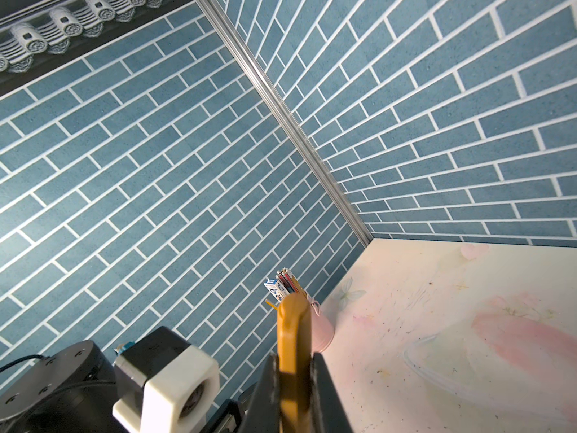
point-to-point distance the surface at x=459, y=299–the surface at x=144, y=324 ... 0.691 m
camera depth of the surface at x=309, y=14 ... 0.494 m
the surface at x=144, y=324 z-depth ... 0.577 m
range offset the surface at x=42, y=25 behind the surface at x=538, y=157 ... 0.154 m
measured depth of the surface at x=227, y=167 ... 0.678 m
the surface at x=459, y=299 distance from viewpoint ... 0.458 m
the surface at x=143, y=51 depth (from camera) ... 0.609 m
